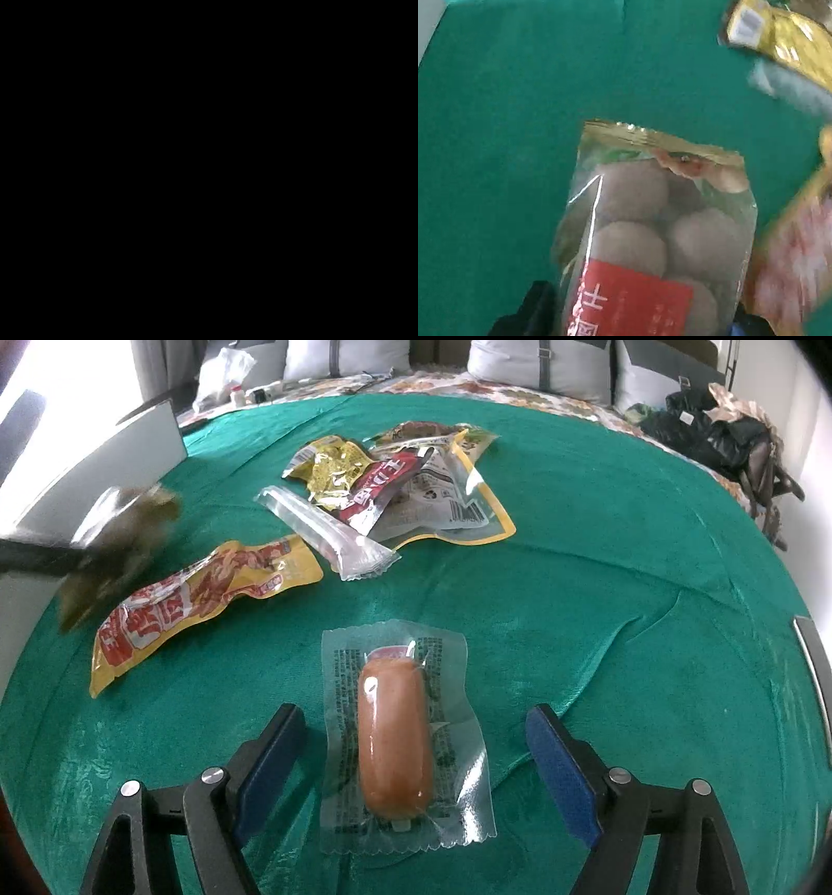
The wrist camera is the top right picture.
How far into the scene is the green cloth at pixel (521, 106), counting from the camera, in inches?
~7.6 in

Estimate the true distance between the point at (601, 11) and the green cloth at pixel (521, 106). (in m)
~0.110 m

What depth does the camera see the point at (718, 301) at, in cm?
~8.9 cm

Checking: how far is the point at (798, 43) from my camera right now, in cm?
~20.6 cm

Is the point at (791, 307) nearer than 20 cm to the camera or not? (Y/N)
Y

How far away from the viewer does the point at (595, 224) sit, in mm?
~95 mm

